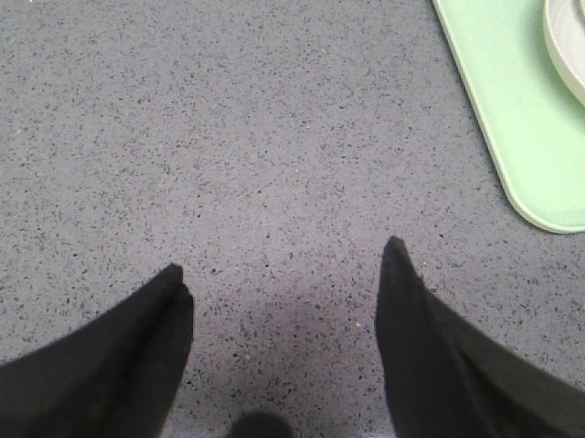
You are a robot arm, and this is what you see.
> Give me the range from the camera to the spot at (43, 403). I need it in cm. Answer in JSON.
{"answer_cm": 6.1}
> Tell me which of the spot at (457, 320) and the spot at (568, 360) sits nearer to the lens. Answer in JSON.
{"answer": "spot at (457, 320)"}
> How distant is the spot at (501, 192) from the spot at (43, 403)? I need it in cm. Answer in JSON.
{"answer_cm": 30.7}
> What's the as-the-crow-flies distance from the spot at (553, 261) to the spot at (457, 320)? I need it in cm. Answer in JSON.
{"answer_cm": 24.4}
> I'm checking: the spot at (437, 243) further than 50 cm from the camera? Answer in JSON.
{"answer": false}
